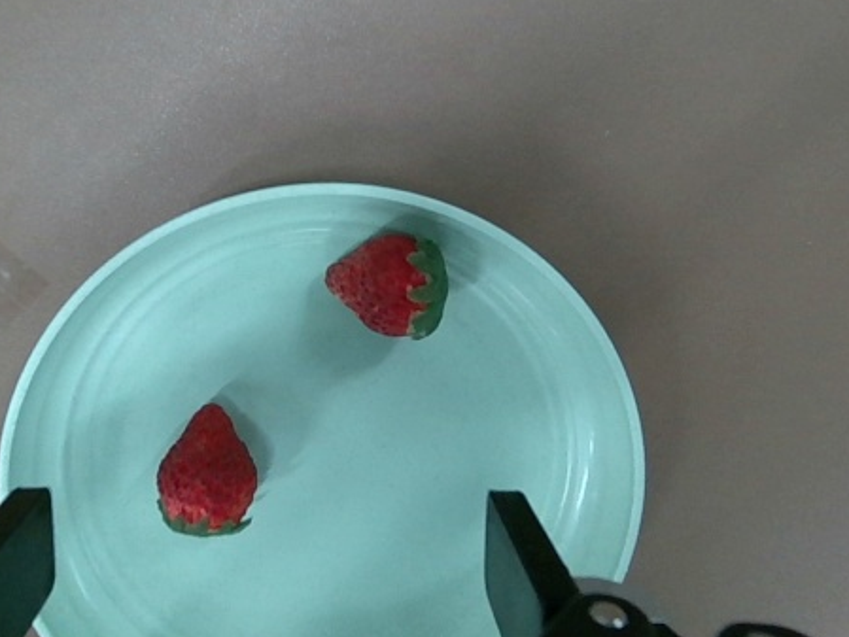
Getting the TCP in line with the strawberry at pixel (394, 278) takes 1.3 in to the right and 1.7 in up.
Right now, the mint-green plate at pixel (381, 437) is 3.2 in from the gripper tips.
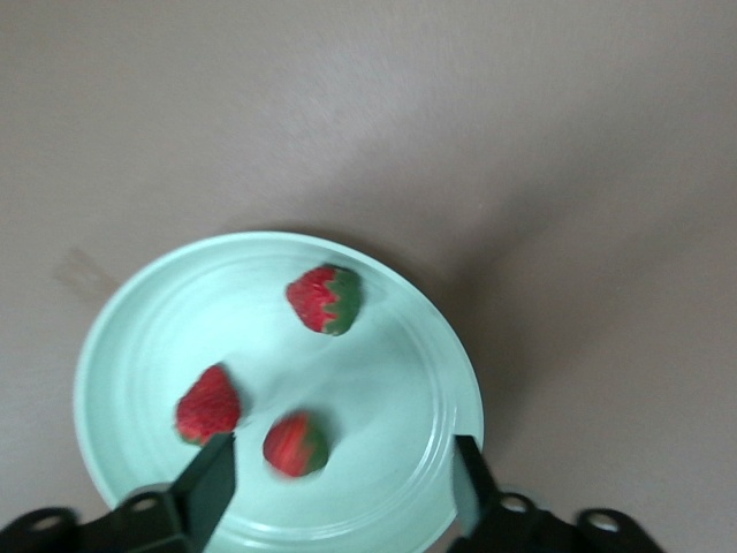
Getting the TCP in line with the mint-green plate at pixel (395, 386) takes 0.9 in to the right and 0.1 in up.
Right now, the strawberry at pixel (209, 409) is 3.3 in from the gripper tips.
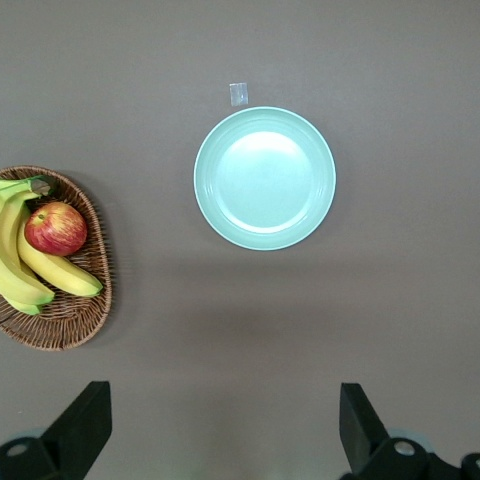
Getting the TCP in line with the mint-green plate at pixel (264, 165) takes 1.1 in to the right and 5.5 in up.
